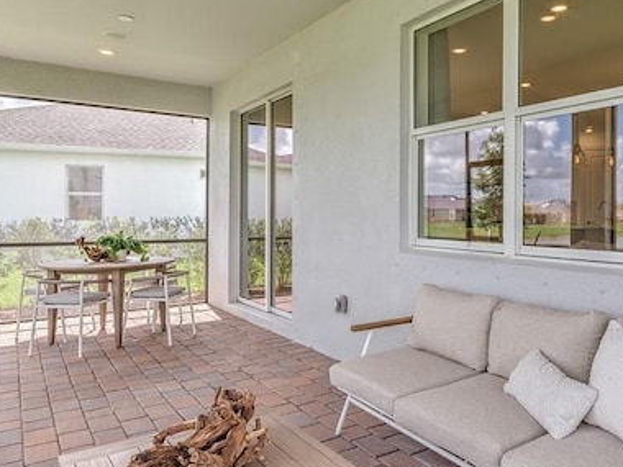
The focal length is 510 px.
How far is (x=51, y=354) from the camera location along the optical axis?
16.0ft

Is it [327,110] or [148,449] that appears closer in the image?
[148,449]

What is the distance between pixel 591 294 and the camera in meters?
2.28

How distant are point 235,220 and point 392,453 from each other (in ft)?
14.3

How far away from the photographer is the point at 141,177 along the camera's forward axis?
7742 mm

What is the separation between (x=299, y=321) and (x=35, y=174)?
4.59 metres

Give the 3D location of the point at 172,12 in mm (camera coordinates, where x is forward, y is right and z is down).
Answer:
(4401, -1129, -1864)

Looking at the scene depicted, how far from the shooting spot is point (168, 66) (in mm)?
6073

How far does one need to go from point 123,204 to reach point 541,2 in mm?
6310

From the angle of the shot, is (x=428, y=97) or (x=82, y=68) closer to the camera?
(x=428, y=97)

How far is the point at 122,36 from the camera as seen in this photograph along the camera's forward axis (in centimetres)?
507

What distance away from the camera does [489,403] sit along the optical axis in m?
2.10

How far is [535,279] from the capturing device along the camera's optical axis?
8.43 feet

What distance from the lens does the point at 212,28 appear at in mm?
4750

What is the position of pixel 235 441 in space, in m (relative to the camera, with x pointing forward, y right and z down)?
(1.70, -0.23, 0.66)

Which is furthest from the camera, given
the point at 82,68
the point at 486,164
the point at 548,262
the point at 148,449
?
the point at 82,68

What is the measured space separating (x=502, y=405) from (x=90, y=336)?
4.50 metres

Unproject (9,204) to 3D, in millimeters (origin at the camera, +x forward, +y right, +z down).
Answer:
(6615, -3528, -369)

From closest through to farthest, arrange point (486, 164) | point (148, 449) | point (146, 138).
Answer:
point (148, 449) < point (486, 164) < point (146, 138)

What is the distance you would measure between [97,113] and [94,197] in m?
1.21

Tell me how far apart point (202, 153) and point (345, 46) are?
12.7ft

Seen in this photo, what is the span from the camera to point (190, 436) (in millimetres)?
1806

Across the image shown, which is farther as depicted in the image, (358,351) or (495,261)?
(358,351)
